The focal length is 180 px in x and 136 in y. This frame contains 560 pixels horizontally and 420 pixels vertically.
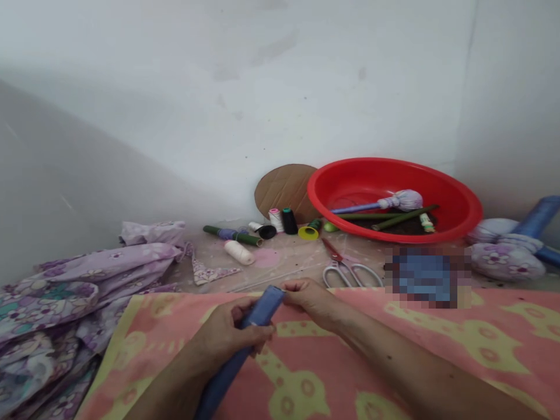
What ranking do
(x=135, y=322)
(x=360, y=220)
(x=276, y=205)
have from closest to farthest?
1. (x=135, y=322)
2. (x=360, y=220)
3. (x=276, y=205)

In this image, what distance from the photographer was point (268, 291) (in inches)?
9.67

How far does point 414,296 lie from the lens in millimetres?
384

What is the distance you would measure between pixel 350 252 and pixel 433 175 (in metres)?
0.365

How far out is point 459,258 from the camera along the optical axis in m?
0.392

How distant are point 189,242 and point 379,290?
0.569 m

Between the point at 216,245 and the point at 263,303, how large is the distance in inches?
16.74

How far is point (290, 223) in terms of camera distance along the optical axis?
1.997 feet

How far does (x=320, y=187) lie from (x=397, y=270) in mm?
328

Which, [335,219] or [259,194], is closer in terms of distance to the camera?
[335,219]

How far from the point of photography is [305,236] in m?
0.575

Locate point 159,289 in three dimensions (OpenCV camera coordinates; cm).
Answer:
(-26.9, 23.7, 38.0)

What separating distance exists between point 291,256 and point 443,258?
305 millimetres

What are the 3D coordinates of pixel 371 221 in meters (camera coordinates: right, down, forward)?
(0.265, 0.046, 0.576)

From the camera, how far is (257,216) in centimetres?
72.7

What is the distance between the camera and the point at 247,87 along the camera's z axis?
0.746 m

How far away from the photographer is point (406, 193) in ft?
1.884

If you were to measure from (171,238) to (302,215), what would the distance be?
1.453 feet

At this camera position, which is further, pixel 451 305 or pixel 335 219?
pixel 335 219

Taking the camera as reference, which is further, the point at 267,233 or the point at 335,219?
the point at 267,233

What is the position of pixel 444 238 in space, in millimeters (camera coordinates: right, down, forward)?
(353, 81, 445)

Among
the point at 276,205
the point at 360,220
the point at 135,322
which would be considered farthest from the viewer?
the point at 276,205

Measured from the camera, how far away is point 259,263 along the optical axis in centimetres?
49.1
